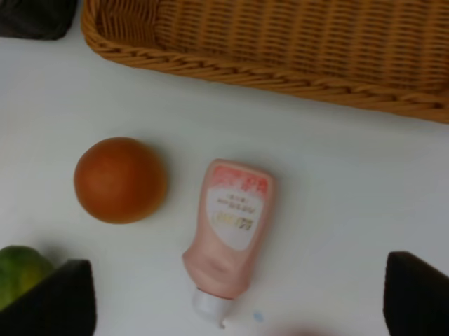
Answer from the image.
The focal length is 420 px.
Ignoring left-right and up-down, how far ahead of the fingers along the approach axis is the lime-like fruit located at <17, 273>? Answer in a sentence.
I'd say 15.4 cm.
How far do I need to slide sideways to line up with the peach-like fruit located at <121, 179>? Reply in plain English.
For the peach-like fruit located at <121, 179>: 7.9 cm to the left.
how far is the hand from the tube located at <232, 223> at the finger tips
Answer in a sentence.
It's 19.0 cm.
Would the gripper have to move left or right to meet the lime-like fruit located at <17, 273>? Answer in a sentence.
It's left for the lime-like fruit located at <17, 273>.
